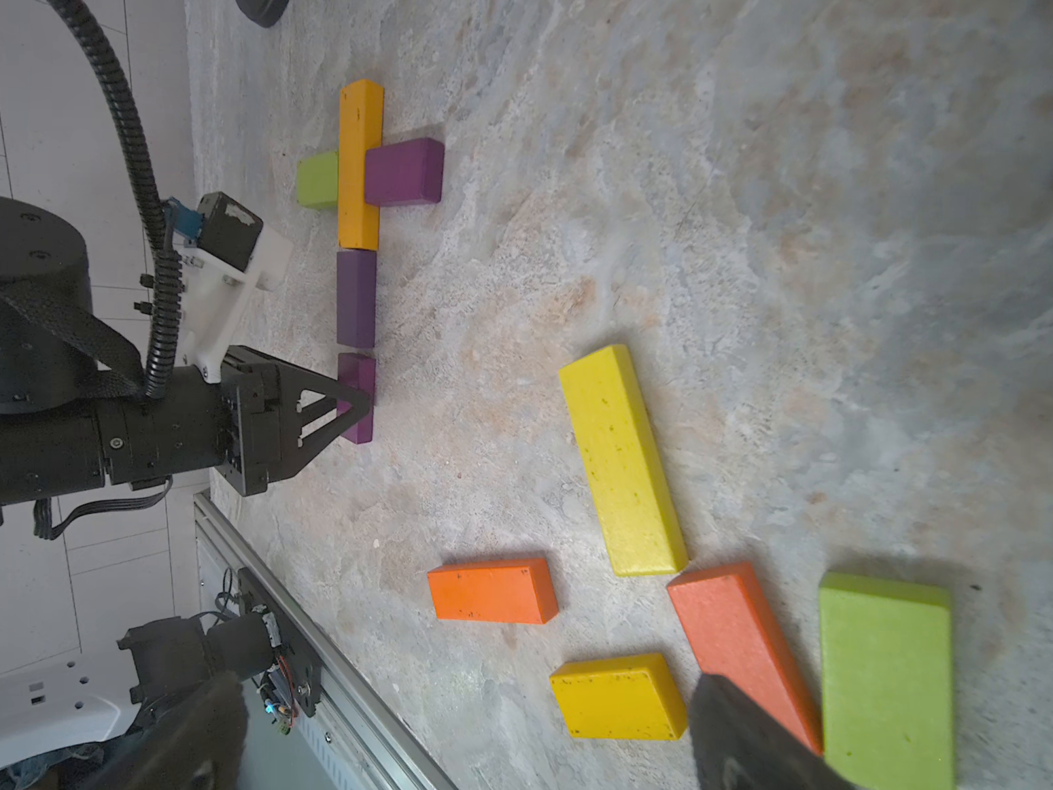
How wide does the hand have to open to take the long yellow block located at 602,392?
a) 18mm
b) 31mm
b
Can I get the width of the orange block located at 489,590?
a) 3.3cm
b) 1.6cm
a
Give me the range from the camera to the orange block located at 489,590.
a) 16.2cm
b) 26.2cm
b
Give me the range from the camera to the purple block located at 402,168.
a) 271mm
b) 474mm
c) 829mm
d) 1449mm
a
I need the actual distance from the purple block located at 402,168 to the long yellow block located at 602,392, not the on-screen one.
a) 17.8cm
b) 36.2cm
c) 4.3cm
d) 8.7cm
a
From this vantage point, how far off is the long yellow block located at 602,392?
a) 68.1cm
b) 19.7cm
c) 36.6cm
b
